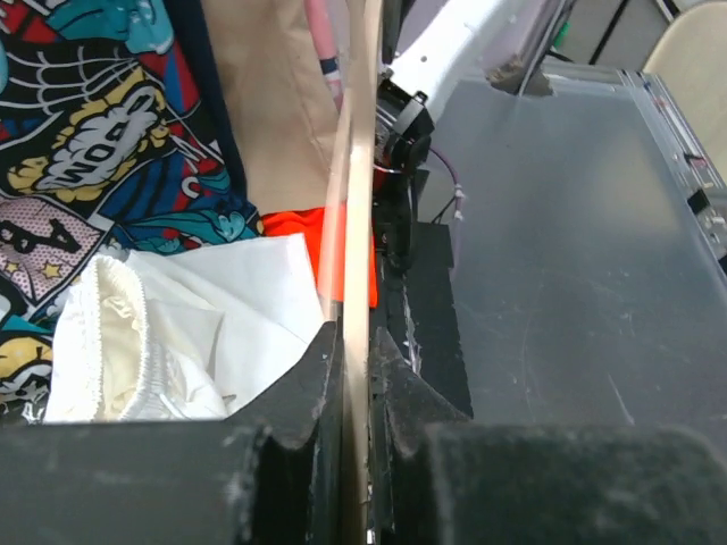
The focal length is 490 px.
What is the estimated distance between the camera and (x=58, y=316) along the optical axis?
1.401ft

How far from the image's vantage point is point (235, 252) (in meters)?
0.51

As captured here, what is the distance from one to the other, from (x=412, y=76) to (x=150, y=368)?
1.203ft

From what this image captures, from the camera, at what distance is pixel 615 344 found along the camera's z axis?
1.811ft

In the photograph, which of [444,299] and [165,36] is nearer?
[165,36]

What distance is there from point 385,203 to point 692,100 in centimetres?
101.6

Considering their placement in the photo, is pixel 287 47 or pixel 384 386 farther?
pixel 287 47

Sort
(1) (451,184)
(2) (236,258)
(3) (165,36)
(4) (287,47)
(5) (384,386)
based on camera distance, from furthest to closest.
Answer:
1. (1) (451,184)
2. (2) (236,258)
3. (4) (287,47)
4. (3) (165,36)
5. (5) (384,386)

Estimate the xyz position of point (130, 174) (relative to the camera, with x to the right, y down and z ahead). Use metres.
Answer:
(-0.225, -0.095, 0.472)

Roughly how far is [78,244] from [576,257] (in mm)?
559

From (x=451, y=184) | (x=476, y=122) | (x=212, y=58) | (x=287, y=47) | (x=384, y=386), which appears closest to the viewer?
(x=384, y=386)

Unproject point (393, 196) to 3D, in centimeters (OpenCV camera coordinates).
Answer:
(3.5, -8.8, 57.3)

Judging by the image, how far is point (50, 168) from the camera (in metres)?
0.40

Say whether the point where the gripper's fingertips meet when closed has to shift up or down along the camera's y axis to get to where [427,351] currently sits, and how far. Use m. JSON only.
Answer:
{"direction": "down", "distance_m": 0.063}

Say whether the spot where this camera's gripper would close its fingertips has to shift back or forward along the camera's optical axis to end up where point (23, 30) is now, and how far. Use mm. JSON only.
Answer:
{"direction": "forward", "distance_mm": 167}

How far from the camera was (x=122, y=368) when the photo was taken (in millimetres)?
349

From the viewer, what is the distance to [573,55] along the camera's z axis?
220.2 cm

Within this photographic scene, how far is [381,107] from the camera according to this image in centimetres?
50.6

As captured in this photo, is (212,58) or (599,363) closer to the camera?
(212,58)

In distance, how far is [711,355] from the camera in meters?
0.57

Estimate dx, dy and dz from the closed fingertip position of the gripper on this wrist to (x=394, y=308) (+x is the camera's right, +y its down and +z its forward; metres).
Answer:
(0.036, 0.020, 0.383)

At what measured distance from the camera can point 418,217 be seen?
0.60 meters

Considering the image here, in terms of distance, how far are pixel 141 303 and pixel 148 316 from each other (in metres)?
0.01

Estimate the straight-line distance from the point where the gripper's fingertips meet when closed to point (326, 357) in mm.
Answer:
36

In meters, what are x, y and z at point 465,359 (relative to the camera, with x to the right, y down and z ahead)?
(0.106, 0.091, 0.512)

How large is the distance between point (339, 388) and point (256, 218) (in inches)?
17.64

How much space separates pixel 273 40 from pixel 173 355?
0.994 ft
